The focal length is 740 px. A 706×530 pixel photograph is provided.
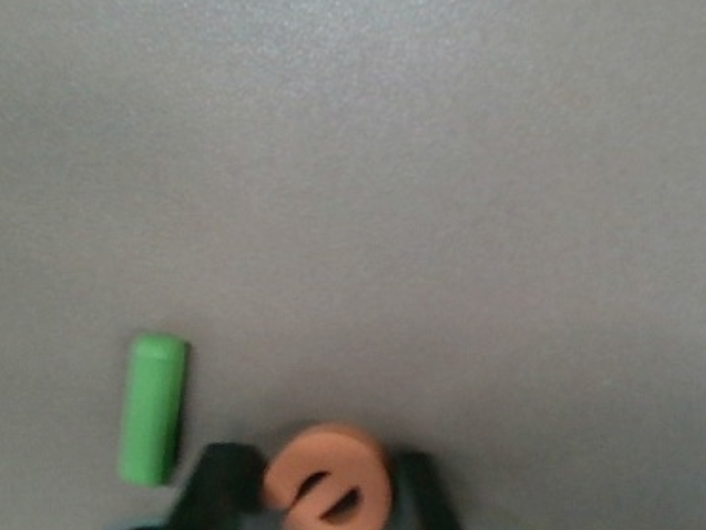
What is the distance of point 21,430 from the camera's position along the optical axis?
0.170m

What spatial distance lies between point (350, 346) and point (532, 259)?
0.140ft

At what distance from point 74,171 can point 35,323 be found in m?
0.035

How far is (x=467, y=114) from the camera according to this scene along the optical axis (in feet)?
0.500

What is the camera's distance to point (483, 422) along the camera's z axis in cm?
15.6

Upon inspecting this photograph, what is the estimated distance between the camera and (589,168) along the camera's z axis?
0.150 meters

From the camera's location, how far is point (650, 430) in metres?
0.152

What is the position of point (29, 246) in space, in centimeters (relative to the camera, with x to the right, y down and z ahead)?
(-7.3, -0.4, 16.6)

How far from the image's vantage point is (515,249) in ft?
0.502

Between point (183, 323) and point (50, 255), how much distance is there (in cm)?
3.4

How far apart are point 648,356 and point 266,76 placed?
9.9cm

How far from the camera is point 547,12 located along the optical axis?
0.488 feet

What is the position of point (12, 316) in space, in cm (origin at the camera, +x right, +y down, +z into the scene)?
(-7.7, 1.1, 16.8)

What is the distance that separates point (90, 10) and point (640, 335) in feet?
0.452

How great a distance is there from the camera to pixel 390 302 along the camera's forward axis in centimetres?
15.7

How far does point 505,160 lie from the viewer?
0.152m

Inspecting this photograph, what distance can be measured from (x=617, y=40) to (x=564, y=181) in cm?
3.1

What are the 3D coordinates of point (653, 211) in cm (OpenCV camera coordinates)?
(6.2, -1.1, 14.9)
